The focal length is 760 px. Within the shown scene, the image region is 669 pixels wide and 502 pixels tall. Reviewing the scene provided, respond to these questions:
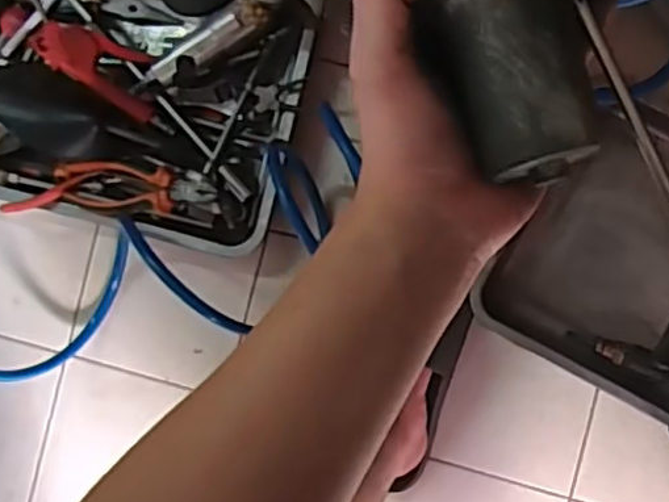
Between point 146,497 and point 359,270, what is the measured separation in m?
0.113

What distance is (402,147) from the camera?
28.6 centimetres

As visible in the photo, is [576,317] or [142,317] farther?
[142,317]

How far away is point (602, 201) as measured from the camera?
803mm

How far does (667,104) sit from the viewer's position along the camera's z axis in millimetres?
789

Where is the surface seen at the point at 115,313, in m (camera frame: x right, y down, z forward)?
(-0.250, 0.075, 0.938)

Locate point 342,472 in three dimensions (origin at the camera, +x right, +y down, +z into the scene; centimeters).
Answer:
(0.4, 8.7, 29.8)

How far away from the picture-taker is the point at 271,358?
29.4cm

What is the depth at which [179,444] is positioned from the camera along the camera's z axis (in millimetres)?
291

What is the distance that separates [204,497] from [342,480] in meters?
0.053

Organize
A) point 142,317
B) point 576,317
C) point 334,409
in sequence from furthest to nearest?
point 142,317 > point 576,317 > point 334,409

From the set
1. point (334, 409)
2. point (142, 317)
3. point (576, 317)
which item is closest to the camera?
point (334, 409)

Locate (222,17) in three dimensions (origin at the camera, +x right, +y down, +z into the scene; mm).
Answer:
(-113, -246, 848)

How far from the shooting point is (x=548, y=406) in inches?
31.37

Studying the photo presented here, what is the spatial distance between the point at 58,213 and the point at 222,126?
205 millimetres

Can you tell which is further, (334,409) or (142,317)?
(142,317)

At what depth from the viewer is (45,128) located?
0.861 meters

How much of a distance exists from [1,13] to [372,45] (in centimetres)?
80.9

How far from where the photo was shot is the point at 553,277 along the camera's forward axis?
0.810 meters

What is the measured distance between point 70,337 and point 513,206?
749mm

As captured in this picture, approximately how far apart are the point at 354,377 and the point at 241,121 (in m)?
0.626

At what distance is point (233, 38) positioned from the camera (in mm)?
857
